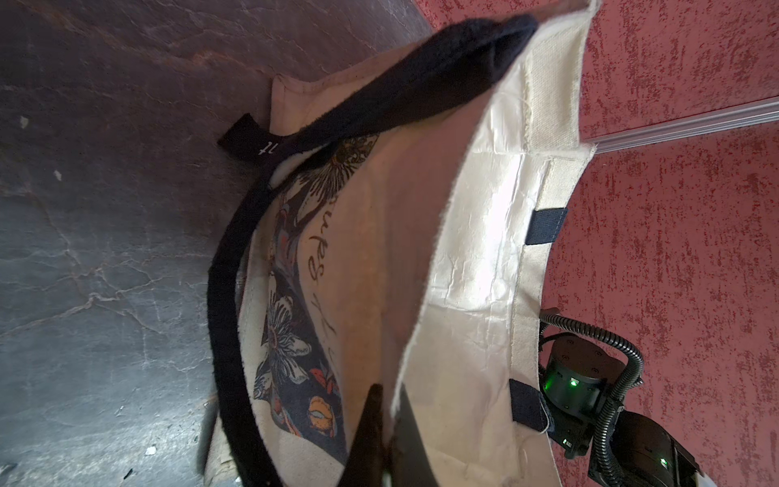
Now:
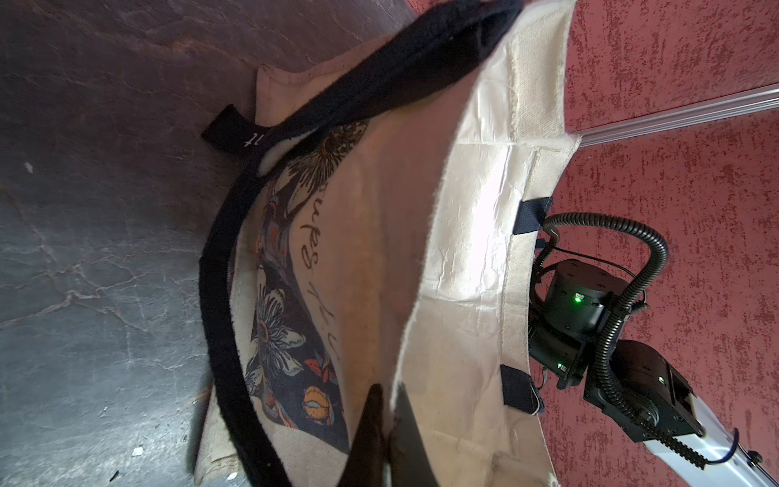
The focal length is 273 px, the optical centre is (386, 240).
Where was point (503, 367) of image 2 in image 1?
[512, 381]
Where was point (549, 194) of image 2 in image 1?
[563, 204]
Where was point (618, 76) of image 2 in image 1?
[635, 82]
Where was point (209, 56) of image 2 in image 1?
[227, 67]
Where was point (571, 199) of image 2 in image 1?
[585, 206]
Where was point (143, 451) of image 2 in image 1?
[155, 450]
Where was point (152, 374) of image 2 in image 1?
[166, 375]
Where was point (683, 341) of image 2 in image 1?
[704, 356]
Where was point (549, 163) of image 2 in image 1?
[563, 172]
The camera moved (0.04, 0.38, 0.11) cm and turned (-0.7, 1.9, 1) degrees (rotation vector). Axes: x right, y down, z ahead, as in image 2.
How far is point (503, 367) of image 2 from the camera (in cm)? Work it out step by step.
Same point in image 1: (512, 381)
Lens distortion: small, but non-square pixels can throw off triangulation
Depth ≈ 29.1 cm
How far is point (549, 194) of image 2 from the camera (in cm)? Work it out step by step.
Same point in image 1: (563, 204)
Lens distortion: small
Without the rotation = (563, 204) rotated by (0.7, -1.9, -1) degrees = (550, 198)
Parallax in y = 198 - 194 = 4 px, too small to triangulate
Depth ≈ 25.6 cm
